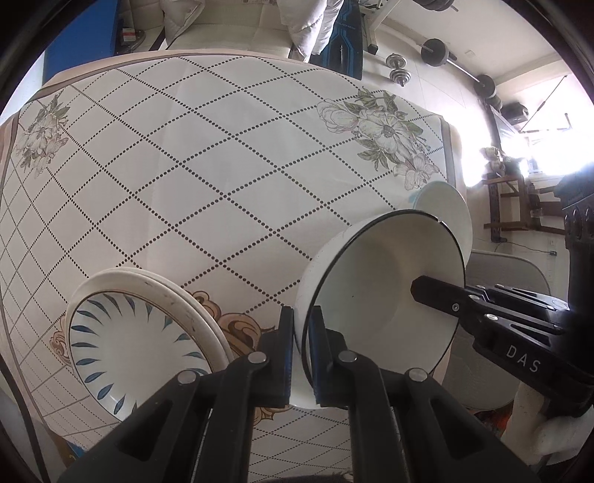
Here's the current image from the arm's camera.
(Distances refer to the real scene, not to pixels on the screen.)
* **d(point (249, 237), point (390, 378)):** 19 cm
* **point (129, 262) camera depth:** 20 cm
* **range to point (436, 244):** 12 cm
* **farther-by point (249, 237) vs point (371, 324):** 7 cm
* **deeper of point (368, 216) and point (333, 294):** point (368, 216)
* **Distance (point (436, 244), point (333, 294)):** 8 cm
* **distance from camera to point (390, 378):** 7 cm
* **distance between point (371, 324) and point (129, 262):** 24 cm
